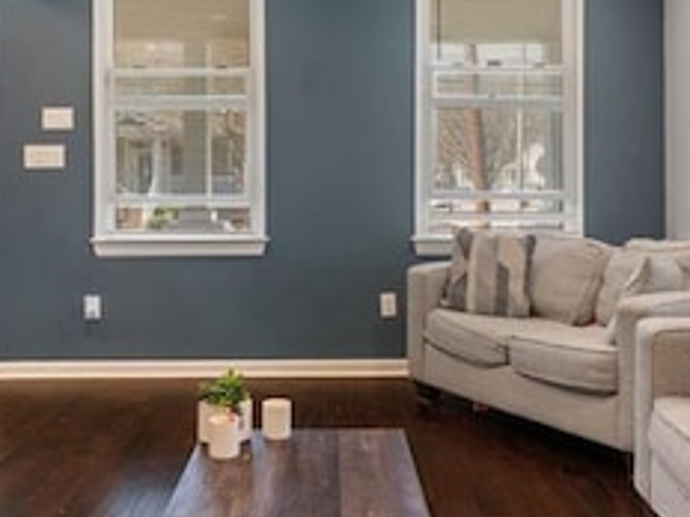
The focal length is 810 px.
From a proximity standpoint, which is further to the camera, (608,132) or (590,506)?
(608,132)

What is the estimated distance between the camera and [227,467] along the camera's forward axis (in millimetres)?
2267

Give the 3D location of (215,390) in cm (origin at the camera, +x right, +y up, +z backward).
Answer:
(-37, -36, -237)

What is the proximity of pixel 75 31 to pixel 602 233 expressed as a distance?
3.26 m

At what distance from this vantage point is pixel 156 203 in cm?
464

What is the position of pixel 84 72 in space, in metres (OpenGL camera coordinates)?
(-1.48, 1.07, -4.49)

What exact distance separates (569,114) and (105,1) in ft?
9.07

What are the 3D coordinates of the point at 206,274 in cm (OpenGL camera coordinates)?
(-79, -7, -465)

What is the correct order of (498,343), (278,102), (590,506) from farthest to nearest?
1. (278,102)
2. (498,343)
3. (590,506)

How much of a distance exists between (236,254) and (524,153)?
1.79 m

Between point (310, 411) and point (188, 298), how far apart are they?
1.07 meters

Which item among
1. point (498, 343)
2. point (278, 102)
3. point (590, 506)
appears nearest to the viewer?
point (590, 506)

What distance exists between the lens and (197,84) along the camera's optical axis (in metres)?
4.57

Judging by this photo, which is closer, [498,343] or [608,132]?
[498,343]

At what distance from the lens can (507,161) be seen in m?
4.70

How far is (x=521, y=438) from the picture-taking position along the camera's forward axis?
148 inches

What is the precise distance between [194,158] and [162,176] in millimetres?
215

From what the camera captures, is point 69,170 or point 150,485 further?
point 69,170

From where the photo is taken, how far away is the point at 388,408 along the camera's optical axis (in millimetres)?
4131

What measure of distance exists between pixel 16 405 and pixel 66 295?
0.69 meters

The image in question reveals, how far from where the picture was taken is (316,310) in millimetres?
4683

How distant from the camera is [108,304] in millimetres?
4651

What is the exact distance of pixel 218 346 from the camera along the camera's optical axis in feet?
15.4
